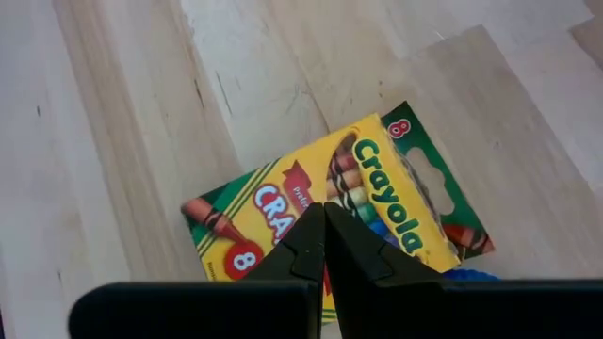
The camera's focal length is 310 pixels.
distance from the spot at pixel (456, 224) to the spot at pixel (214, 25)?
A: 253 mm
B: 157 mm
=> B: 157 mm
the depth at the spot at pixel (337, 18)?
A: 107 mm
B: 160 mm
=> B: 160 mm
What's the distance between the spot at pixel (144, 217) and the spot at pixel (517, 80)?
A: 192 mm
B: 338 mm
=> A: 192 mm
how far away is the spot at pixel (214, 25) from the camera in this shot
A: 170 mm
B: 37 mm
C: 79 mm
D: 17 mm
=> A: 170 mm
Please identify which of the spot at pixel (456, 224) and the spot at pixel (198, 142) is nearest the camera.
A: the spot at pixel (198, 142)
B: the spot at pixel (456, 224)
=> B: the spot at pixel (456, 224)
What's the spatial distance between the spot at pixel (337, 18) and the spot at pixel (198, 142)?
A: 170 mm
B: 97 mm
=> B: 97 mm
